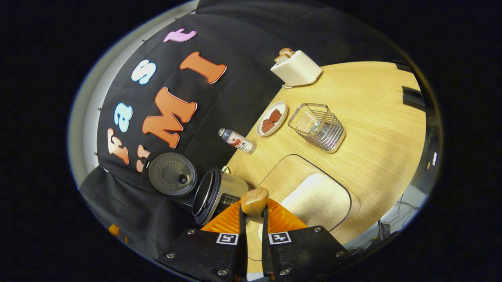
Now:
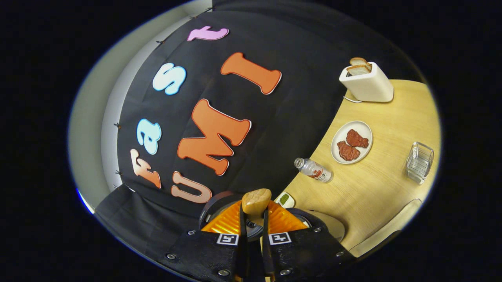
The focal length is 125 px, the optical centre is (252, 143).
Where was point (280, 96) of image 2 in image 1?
[222, 84]
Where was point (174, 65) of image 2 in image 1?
[149, 62]
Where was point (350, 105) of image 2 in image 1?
[284, 91]
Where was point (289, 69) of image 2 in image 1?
[234, 63]
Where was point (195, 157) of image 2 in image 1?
[154, 132]
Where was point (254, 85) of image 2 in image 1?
[202, 76]
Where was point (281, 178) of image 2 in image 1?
[221, 151]
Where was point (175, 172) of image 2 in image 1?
[140, 146]
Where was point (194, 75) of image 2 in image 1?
[161, 69]
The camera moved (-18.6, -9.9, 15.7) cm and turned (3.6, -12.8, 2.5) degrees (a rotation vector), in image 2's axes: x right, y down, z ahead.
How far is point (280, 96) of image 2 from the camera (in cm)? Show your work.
Same point in image 1: (222, 84)
Lens distortion: too large to triangulate
Depth by eye: about 57.0 cm
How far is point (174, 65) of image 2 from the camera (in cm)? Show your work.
Same point in image 1: (149, 62)
Lens distortion: too large to triangulate
Depth by eye: about 46.9 cm
